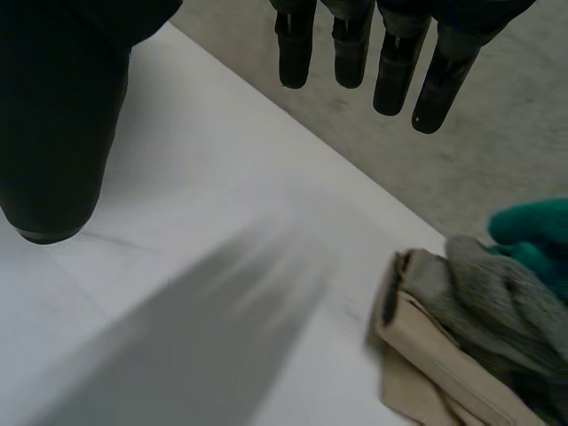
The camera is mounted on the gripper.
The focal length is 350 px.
### whether the spot at x=440, y=351 is farther from the viewer than the spot at x=497, y=48
Yes or no?
No.

### what is distance of the spot at x=546, y=90 to the camera
51.5 cm.

### What depth would a depth sensor at the camera report for the spot at x=245, y=22?
66.7 cm.

### What's the distance to the spot at x=311, y=357 from the camera position?
25.1 cm.

### What distance separates the spot at x=248, y=139 from the camera?
47.7 cm.

